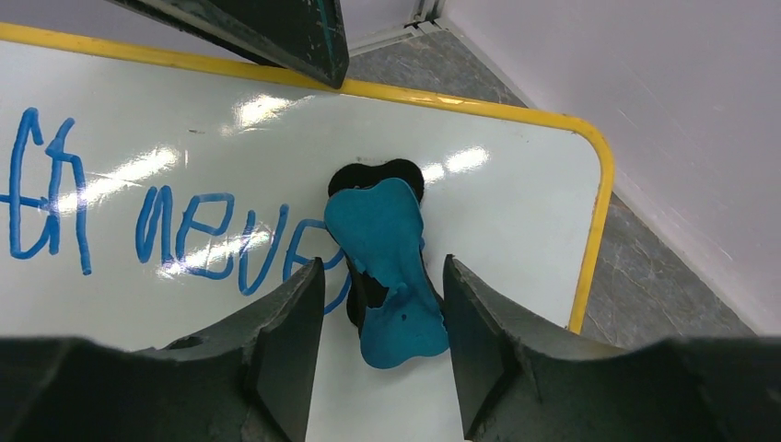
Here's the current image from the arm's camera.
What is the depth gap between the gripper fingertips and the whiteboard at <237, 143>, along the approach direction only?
3.8 centimetres ahead.
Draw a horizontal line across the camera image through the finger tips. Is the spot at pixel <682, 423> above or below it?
The spot at pixel <682, 423> appears below the finger tips in the camera image.
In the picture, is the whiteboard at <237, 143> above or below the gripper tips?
The whiteboard at <237, 143> appears above the gripper tips in the picture.
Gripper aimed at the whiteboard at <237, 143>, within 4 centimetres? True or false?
False
